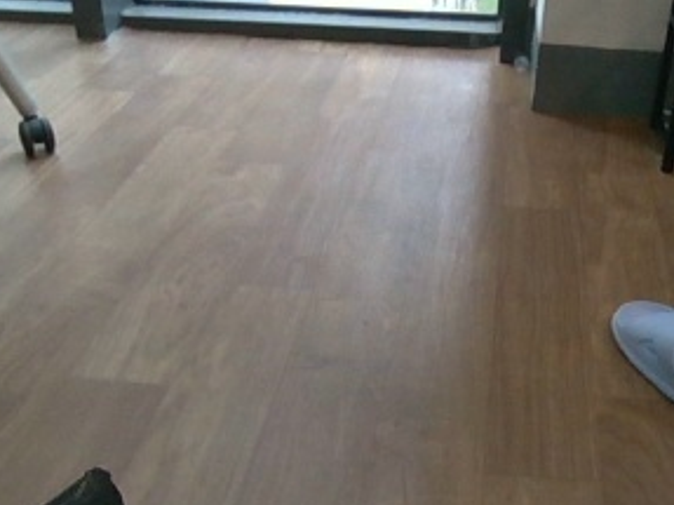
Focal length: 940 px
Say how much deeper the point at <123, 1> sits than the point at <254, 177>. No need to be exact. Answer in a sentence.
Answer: It's 72 cm deeper.
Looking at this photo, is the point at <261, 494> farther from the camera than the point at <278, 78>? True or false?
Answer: False
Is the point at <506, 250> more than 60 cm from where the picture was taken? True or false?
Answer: True
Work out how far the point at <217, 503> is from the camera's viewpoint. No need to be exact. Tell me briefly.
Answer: Looks like 81 cm.
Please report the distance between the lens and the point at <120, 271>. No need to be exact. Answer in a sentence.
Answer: I'd say 117 cm.
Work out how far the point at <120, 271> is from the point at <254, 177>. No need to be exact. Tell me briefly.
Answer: About 31 cm.
